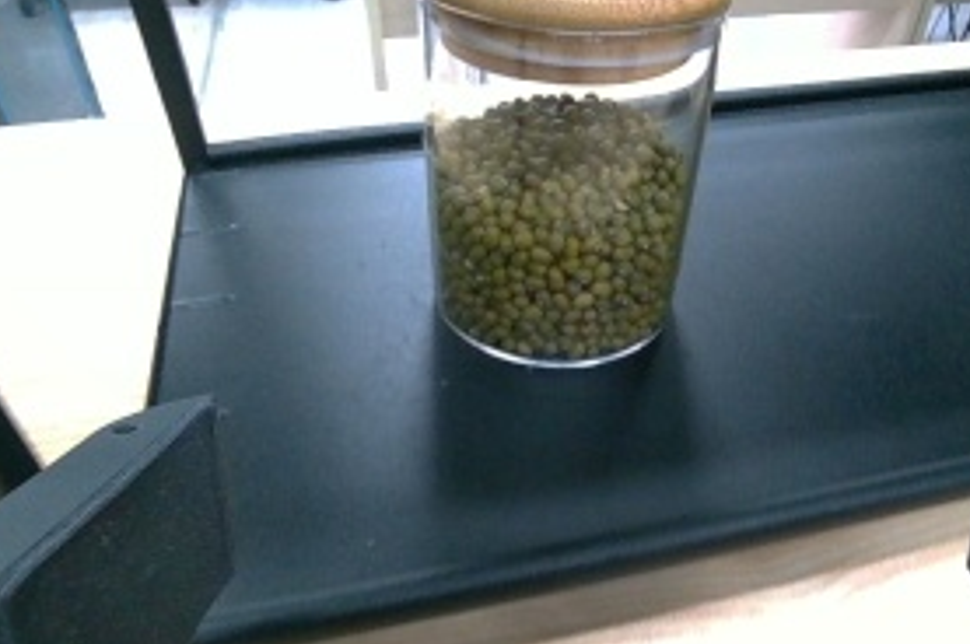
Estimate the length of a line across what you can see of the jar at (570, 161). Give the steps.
Physical span: about 6.1 cm
Edge pixels: (428, 161), (698, 161)
Span in pixels = 698 - 428 = 270 px
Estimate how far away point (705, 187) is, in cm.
25.6
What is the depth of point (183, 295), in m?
0.206
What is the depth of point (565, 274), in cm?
17.1
